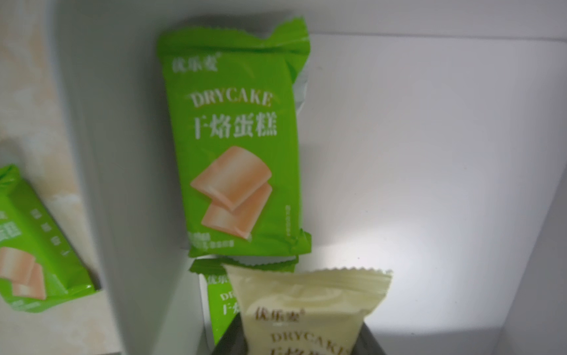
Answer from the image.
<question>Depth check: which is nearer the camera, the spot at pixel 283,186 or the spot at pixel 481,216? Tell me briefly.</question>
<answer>Looks like the spot at pixel 283,186.</answer>
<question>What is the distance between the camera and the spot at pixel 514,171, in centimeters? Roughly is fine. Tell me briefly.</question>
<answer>10 cm or so.</answer>
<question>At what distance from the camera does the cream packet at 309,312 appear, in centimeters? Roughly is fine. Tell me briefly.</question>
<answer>Maybe 6 cm.</answer>
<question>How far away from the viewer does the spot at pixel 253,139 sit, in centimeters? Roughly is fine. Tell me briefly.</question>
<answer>7 cm or so.</answer>
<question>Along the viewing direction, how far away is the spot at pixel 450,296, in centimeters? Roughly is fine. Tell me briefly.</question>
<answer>The depth is 12 cm.</answer>
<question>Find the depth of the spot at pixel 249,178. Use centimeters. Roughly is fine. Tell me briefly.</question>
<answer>Around 8 cm.</answer>
